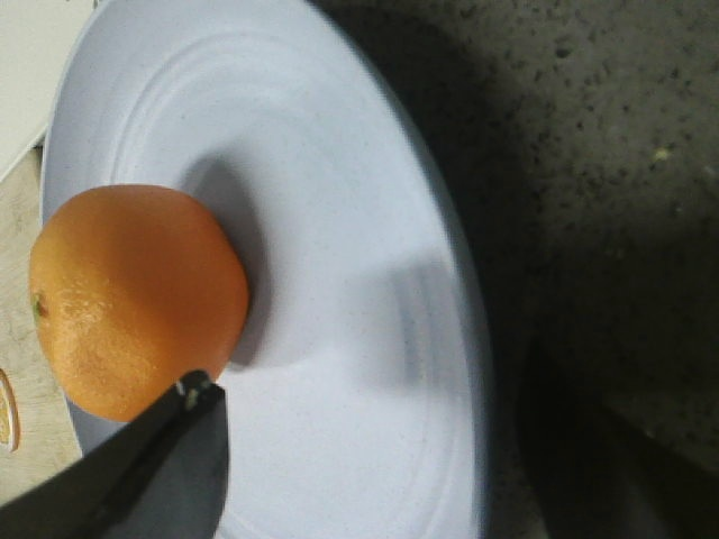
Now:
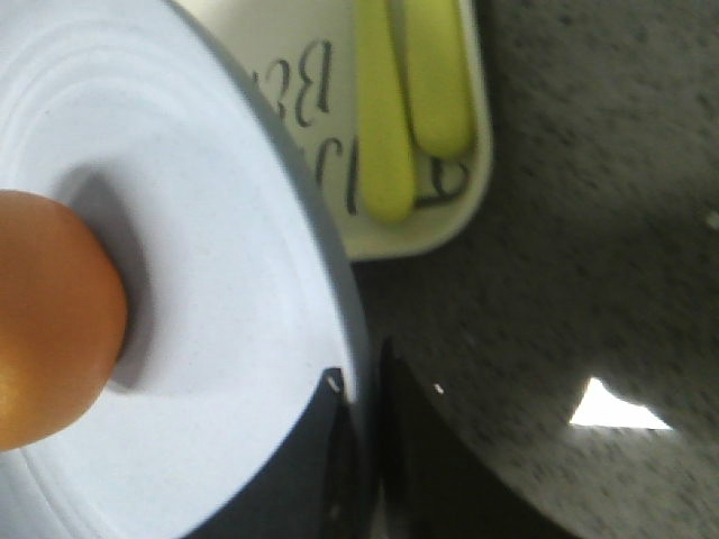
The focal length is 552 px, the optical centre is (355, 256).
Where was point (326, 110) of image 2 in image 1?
out of view
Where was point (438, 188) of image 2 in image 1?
out of view
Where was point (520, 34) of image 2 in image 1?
out of view
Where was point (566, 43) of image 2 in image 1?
out of view
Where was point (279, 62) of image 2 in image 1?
out of view
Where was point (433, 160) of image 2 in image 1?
out of view
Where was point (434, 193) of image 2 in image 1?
out of view
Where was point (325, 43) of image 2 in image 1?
out of view
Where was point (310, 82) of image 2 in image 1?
out of view
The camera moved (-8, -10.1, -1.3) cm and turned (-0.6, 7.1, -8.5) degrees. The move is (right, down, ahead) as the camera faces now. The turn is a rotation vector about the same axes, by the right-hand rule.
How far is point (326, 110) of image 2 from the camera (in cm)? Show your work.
Same point in image 1: out of view, so can't triangulate
Estimated depth ≈ 21.3 cm
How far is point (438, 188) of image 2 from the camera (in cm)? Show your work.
Same point in image 1: out of view, so can't triangulate
Estimated depth ≈ 18.5 cm
